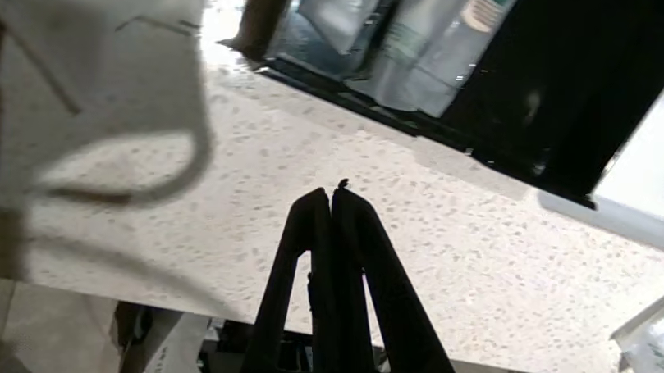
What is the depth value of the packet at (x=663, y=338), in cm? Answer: 43.2
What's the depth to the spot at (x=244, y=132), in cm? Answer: 28.0
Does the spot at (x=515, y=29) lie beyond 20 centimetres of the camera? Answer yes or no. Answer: Yes
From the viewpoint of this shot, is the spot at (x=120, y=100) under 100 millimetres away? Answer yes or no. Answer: No
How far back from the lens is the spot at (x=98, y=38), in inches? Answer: 8.8
